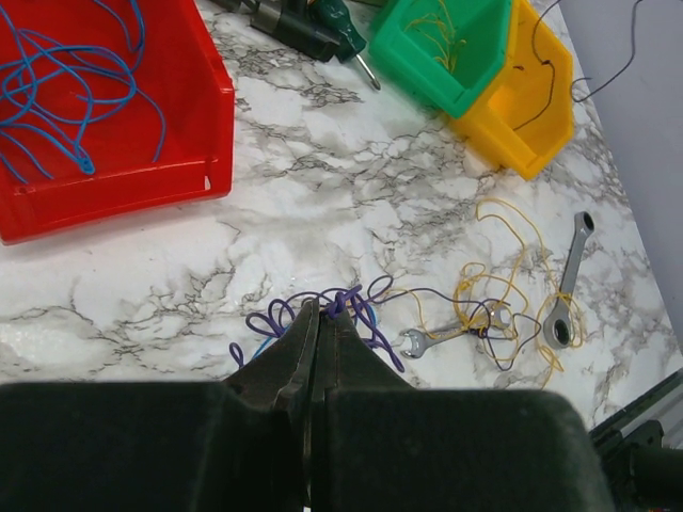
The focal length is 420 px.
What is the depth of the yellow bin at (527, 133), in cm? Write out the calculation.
Actual size ≈ 17.5 cm
Edges: (492, 163), (558, 39)
Size in the image = √((558 - 492)² + (163 - 39)²) = 140 px
Depth = focal length · actual size / size in the image = 420 · 17.5 / 140 = 52.5 cm
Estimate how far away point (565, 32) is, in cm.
75.4
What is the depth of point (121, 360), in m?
0.232
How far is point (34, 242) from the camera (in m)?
0.223
